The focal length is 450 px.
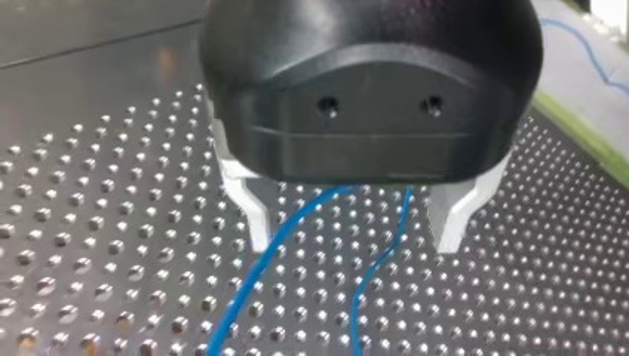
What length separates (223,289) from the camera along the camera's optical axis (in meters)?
0.270

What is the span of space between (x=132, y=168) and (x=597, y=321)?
0.374m

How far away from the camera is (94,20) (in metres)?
0.347

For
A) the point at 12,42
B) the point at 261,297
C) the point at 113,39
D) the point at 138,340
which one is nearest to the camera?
the point at 138,340

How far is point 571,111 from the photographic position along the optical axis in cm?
53.6

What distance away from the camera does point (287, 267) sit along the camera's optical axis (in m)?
0.293

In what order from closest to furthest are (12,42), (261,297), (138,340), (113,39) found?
1. (138,340)
2. (261,297)
3. (12,42)
4. (113,39)

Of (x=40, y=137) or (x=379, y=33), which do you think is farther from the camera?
(x=40, y=137)

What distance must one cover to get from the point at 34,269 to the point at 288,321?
0.464 ft

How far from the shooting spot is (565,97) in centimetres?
55.0

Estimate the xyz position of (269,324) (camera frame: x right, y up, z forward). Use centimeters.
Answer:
(-3.0, -7.9, 26.8)

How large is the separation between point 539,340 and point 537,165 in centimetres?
18.9

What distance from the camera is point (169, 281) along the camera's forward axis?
0.261 m

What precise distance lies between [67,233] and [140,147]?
0.074m

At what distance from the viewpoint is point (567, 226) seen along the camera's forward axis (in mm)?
418

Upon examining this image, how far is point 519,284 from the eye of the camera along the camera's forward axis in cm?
35.8

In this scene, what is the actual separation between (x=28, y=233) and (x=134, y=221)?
5.4 cm

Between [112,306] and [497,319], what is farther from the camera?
[497,319]

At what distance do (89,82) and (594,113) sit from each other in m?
0.551

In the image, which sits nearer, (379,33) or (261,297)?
(379,33)

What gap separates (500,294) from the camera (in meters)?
0.345

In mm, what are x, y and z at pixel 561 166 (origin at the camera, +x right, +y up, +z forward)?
(249, 26, 467)

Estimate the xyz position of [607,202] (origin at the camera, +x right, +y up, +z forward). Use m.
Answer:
(0.294, -0.011, 0.462)
